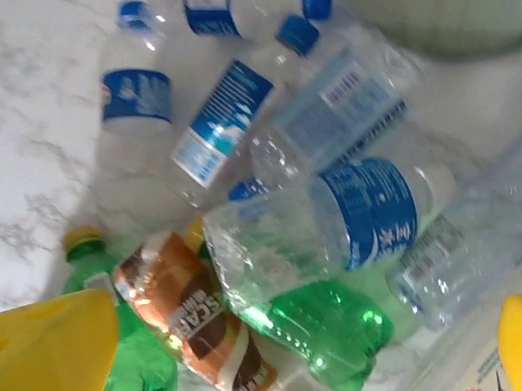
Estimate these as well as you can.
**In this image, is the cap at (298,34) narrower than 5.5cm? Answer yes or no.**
yes

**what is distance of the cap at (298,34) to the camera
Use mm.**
335

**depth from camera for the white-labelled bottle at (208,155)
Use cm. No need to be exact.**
32

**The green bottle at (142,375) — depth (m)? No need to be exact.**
0.32

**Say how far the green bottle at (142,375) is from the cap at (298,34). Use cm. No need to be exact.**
28

